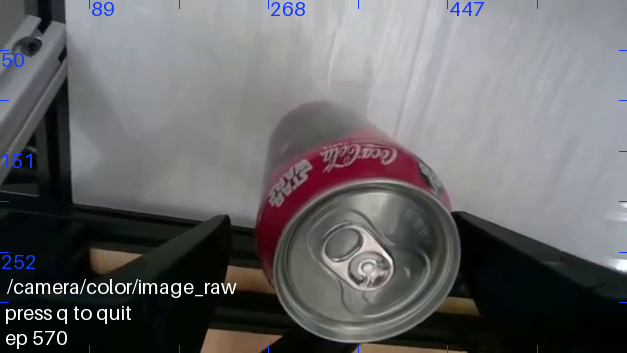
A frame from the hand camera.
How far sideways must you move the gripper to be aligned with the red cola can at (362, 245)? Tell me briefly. Something like 0.4 cm to the right.
